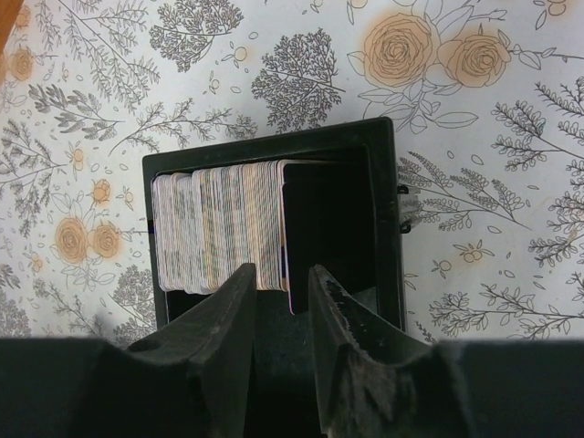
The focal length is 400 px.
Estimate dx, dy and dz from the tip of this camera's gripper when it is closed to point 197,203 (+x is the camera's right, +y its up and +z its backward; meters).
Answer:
(-0.037, 0.027, -0.021)

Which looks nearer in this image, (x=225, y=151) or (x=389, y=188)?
(x=389, y=188)

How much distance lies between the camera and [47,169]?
330mm

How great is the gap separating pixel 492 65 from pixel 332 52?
0.278 ft

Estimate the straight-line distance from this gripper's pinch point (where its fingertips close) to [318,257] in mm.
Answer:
18

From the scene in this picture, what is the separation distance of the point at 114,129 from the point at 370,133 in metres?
0.224

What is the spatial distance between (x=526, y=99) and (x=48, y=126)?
13.66 inches

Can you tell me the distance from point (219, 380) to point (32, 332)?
370 millimetres

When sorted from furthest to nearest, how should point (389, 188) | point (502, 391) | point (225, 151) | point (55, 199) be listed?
point (55, 199) → point (225, 151) → point (389, 188) → point (502, 391)

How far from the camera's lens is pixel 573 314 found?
0.192 metres

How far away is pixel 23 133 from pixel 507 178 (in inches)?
14.85

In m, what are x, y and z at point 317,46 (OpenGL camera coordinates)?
(0.015, 0.102, -0.233)

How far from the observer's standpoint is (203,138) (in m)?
0.268

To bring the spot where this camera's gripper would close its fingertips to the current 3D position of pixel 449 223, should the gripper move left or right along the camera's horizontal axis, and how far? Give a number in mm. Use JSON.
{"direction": "right", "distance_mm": 88}

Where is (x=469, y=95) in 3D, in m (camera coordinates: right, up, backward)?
(0.091, 0.063, -0.203)

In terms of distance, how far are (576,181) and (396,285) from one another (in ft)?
0.360

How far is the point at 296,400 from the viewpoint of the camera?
0.245m

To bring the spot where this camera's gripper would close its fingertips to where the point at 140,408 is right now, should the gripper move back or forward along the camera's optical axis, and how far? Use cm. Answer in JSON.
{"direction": "back", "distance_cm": 10.6}

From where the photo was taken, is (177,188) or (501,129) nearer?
(177,188)

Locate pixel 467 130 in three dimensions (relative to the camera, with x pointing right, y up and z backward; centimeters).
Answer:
(9.0, 4.6, -20.5)

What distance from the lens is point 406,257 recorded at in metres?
0.221

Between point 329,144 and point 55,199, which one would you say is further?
point 55,199

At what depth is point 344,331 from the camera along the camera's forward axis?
0.082 metres

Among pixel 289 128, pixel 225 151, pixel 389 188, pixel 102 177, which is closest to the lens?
pixel 389 188

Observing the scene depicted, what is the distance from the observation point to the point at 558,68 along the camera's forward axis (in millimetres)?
188

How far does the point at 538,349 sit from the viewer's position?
0.109ft

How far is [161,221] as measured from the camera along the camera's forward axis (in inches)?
7.05
